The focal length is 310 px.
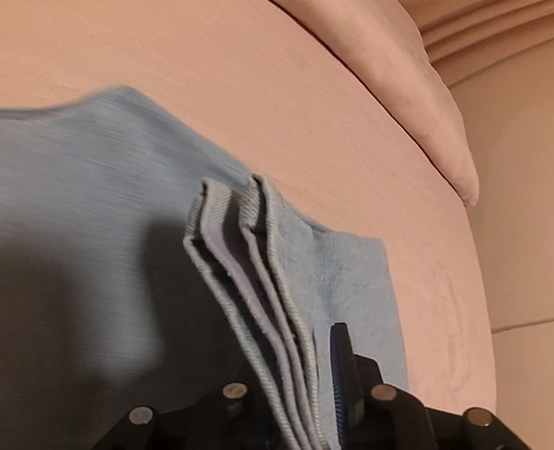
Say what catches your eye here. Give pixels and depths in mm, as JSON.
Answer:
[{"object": "pink bed", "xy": [163, 38], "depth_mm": 170}, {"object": "pants", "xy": [261, 308], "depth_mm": 85}, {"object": "folded pink blanket", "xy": [393, 65], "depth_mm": 388}]

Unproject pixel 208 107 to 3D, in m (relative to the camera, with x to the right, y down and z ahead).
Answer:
(-0.044, -0.074, 0.183)

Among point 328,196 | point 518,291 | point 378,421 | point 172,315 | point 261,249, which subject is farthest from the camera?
point 518,291

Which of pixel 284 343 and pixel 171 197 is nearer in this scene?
pixel 284 343

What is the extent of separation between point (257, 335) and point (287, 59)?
27.2 cm

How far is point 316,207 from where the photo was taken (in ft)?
0.758

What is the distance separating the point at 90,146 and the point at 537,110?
1.391 metres

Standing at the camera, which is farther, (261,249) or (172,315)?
(172,315)

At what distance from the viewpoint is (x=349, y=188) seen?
0.279 metres

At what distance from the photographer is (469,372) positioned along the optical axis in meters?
0.402

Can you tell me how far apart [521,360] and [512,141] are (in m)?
0.835

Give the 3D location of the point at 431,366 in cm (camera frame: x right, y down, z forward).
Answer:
(17.2, 16.0, 29.7)

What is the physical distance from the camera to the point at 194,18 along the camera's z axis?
196mm

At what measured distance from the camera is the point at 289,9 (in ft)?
0.988

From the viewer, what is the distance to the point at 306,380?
0.269 ft

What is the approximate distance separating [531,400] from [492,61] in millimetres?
1377

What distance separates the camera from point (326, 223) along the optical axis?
232mm

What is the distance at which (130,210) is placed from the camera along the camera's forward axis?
0.127 metres
